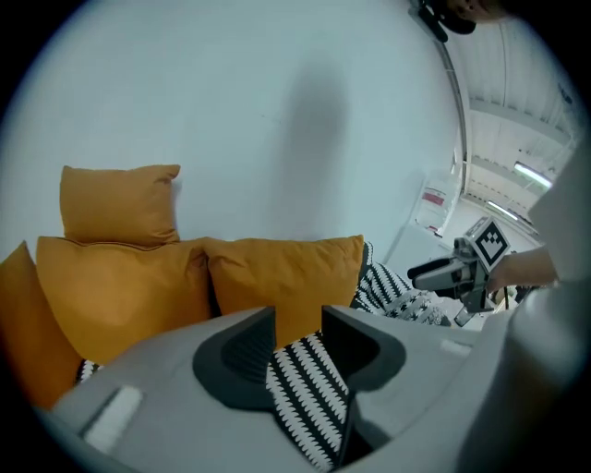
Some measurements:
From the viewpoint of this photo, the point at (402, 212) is 0.851 meters away.
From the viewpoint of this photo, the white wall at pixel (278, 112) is 0.298 meters away.
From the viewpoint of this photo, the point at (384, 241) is 0.905 meters away.
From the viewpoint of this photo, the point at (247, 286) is 0.273 meters away.
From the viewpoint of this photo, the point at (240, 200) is 0.371 meters away.
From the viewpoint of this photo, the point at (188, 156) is 0.258 meters away.
